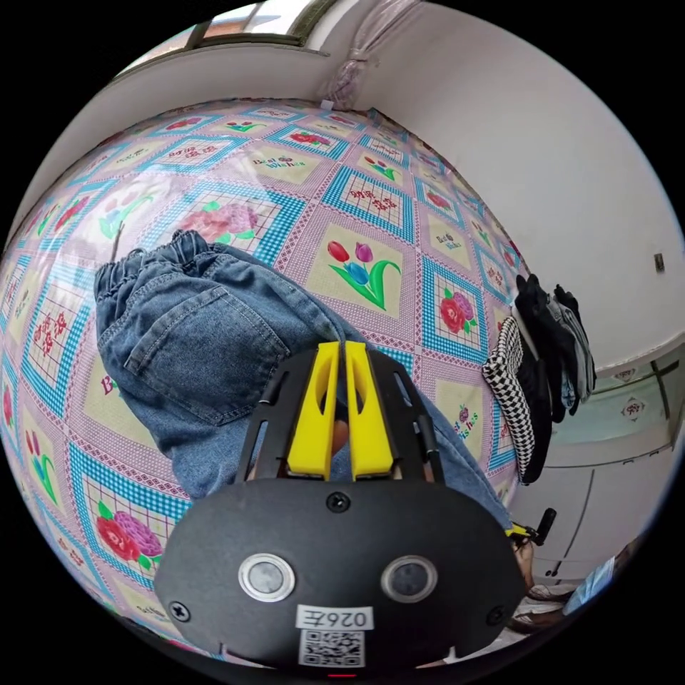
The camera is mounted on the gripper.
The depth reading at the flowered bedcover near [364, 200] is 40.4 centimeters.
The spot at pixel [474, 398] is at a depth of 37.2 centimeters.
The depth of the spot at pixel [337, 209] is 35.8 centimeters.
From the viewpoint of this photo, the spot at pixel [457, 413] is 33.9 centimeters away.
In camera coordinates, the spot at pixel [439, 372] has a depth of 34.4 centimeters.
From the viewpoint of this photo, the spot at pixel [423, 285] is 39.2 centimeters away.
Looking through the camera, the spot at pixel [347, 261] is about 32.6 centimeters away.
